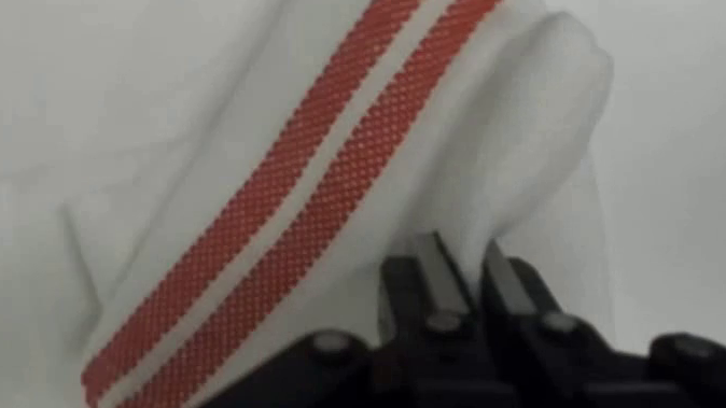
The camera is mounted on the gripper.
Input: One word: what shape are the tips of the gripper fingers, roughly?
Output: Rectangular
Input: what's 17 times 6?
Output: It's 102
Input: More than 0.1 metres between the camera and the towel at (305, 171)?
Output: Yes.
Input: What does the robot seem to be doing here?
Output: It seems to be grasping or handling a piece of cloth.
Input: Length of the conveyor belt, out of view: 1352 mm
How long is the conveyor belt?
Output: 1352 mm
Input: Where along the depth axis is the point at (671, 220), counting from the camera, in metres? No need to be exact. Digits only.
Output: 0.26
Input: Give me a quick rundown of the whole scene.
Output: A black two-finger gripper reaches in from the bottom edge toward a white cloth with two red stripes. The cloth is bunched up near the fingertips. The background is plain and pale, and the image is a bit blurry.
